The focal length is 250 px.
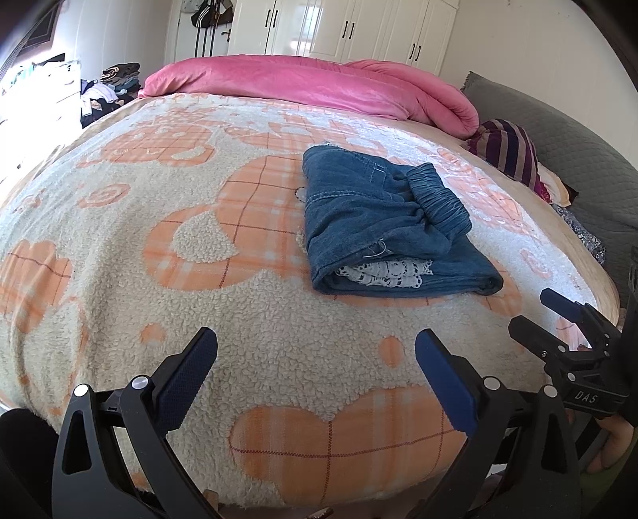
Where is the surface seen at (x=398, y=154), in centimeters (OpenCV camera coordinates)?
(16.4, -21.7, 43.3)

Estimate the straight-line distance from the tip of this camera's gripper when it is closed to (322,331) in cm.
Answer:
1.7

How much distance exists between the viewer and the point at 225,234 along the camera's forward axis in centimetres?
18.2

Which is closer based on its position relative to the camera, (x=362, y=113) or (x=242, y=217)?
(x=242, y=217)

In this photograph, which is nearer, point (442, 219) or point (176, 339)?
point (176, 339)

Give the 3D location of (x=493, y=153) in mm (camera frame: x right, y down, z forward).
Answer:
(794, -497, 803)

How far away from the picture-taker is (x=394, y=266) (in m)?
0.162

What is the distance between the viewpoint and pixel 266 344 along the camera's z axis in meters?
0.132

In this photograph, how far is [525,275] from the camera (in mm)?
234

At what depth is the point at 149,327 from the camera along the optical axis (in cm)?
11.7

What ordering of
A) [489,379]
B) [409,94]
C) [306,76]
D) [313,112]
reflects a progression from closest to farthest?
[489,379]
[313,112]
[306,76]
[409,94]

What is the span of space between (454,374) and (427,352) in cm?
2.6

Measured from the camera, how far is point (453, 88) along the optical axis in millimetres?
896

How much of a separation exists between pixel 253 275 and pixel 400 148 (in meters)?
0.469

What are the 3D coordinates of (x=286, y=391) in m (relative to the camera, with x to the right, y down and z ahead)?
(-0.016, 0.069, 0.118)

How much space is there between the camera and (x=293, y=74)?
648mm

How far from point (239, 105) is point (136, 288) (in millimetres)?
570

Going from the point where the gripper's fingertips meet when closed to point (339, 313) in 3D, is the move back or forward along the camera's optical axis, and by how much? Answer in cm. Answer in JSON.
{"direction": "forward", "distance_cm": 2.6}

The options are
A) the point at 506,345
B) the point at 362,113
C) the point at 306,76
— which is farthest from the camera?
the point at 362,113

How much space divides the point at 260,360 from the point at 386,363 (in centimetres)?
7.5

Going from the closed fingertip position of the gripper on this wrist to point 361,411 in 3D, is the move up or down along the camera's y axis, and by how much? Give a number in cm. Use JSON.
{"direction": "down", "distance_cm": 4.8}

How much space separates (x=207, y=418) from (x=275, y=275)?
0.335 feet

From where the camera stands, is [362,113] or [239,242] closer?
[239,242]

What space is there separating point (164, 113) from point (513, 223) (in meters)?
0.788

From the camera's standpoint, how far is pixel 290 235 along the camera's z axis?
197 mm

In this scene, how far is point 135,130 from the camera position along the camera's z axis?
326 mm

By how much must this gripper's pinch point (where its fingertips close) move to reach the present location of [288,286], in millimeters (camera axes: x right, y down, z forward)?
(-19, -20, 32)
